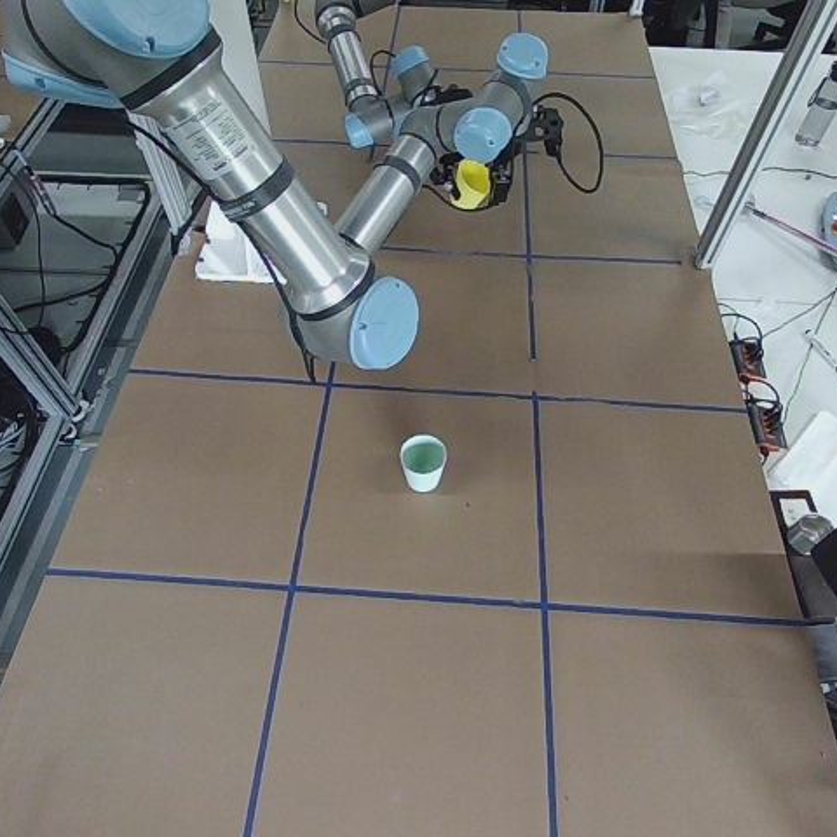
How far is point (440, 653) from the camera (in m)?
0.964
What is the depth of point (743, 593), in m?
1.017
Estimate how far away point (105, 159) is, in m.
3.041
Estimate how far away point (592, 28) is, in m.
2.086
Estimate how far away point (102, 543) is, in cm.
106.2
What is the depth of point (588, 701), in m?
0.929
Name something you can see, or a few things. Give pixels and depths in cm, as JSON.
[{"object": "aluminium frame post", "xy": [818, 30], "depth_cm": 101.7}, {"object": "white folded paper towel", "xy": [827, 455], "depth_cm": 126.4}, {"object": "clear water bottle", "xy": [825, 102], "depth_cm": 182.2}]
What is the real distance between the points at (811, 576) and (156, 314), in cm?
131.5
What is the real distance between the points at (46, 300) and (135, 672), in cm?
181.3
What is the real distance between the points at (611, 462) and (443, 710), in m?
0.511
